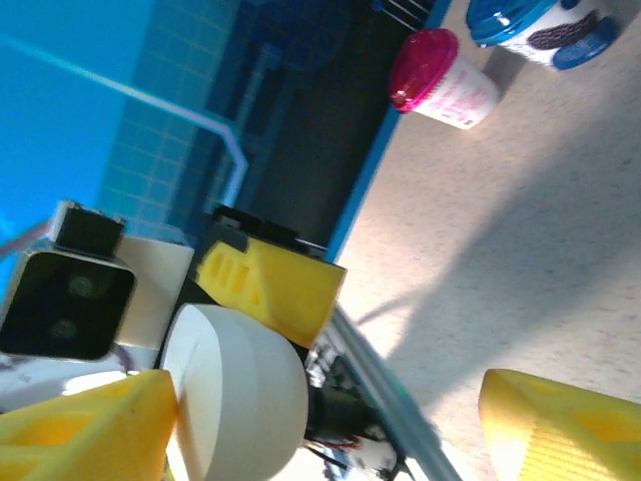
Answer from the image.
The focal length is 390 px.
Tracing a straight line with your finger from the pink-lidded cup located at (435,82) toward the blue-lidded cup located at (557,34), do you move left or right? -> right
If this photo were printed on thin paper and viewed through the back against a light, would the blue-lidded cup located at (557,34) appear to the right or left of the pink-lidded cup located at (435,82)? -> left
